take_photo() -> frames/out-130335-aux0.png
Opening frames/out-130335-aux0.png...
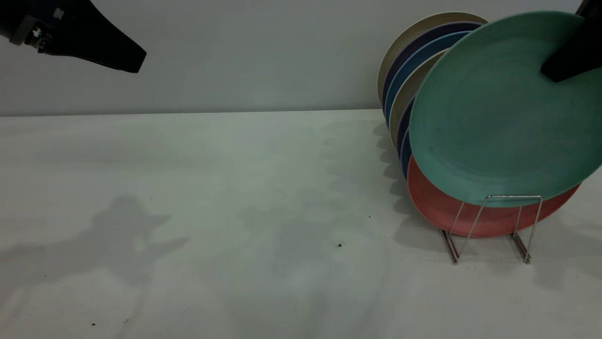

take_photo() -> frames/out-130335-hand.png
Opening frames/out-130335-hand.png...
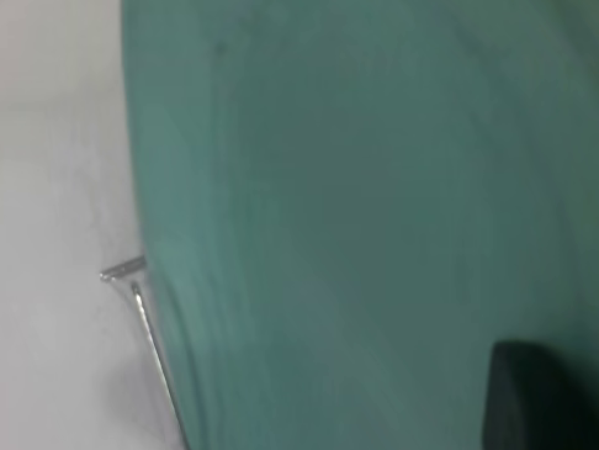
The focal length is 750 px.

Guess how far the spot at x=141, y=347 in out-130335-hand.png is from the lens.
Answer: 326 mm
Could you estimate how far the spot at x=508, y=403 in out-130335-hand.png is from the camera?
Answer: 114 mm
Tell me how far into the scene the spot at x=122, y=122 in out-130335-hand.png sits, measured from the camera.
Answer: 340 mm
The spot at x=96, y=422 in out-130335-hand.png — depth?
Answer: 317 mm
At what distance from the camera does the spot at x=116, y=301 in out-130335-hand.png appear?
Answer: 327 mm
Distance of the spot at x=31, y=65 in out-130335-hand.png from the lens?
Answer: 333 mm
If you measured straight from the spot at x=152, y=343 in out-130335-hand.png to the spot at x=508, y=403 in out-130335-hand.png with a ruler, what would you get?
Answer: 235 mm
